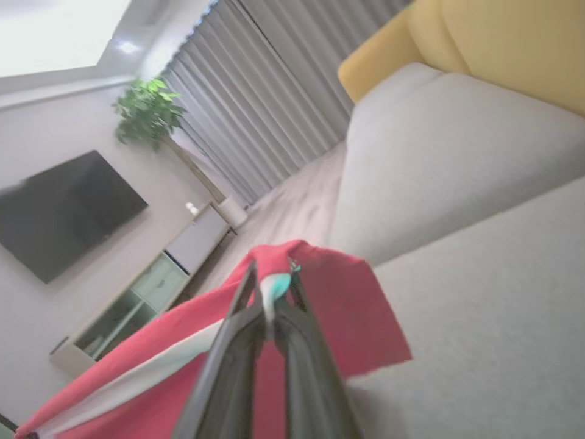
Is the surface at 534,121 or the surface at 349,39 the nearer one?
The surface at 534,121 sits closer.
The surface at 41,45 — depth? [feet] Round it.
I'd say 7 ft.
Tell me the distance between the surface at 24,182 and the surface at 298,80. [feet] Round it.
Roughly 9 ft in a straight line.
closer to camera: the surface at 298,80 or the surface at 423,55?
the surface at 423,55
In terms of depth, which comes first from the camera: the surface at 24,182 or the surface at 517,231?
It looks like the surface at 517,231 is nearer.
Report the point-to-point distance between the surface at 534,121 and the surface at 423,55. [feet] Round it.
roughly 7 ft
